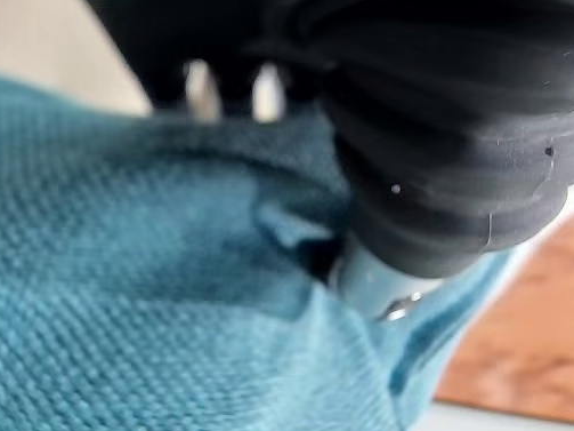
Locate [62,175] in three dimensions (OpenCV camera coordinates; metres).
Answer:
(-0.054, -0.009, 0.086)

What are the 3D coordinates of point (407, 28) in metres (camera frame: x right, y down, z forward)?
(0.021, -0.032, 0.063)

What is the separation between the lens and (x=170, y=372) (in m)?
0.076

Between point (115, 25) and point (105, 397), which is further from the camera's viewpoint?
point (115, 25)

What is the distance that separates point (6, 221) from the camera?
0.260 feet

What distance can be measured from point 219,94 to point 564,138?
10.5 centimetres

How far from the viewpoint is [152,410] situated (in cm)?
7.3

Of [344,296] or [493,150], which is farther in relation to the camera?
[344,296]

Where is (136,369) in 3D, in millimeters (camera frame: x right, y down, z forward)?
(-32, 33, 75)

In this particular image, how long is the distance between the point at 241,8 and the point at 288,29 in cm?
4.9

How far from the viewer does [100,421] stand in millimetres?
70

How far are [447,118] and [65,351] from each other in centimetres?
8.9

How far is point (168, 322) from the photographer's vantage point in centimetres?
8.0

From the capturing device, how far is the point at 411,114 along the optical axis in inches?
2.85

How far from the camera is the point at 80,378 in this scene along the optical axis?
7.2 centimetres

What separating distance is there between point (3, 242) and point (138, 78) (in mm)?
76

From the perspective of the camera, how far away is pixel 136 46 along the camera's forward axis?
0.419 feet

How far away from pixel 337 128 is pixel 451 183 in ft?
0.089

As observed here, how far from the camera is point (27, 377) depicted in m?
0.069

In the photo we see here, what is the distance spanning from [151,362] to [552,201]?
0.097 metres

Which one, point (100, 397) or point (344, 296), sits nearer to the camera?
point (100, 397)
